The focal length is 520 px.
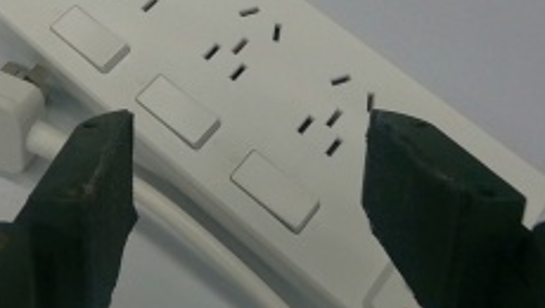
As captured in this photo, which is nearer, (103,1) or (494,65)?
(103,1)

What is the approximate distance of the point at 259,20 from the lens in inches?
7.73

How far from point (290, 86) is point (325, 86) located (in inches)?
0.52

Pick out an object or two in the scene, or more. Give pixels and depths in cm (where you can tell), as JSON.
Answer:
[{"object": "cord", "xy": [235, 268]}, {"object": "strip", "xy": [223, 36], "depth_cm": 19.2}]

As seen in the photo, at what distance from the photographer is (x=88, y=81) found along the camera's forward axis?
177mm

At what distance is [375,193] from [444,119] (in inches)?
4.13

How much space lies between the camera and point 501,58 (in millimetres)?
240

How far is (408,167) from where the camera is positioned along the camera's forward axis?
9.1 centimetres

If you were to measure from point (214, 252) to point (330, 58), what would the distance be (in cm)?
8.4

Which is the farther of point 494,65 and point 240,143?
point 494,65

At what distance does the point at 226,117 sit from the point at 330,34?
0.177 ft

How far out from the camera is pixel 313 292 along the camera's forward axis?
0.173 metres

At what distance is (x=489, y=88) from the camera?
0.766 feet

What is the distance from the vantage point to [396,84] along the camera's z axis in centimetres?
19.8

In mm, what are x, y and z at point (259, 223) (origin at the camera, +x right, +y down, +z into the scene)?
(-5, 23, 173)

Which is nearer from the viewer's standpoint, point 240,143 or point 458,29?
point 240,143

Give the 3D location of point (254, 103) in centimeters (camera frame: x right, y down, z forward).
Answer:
(-0.7, -1.9, 18.5)

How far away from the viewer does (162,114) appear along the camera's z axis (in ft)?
0.581
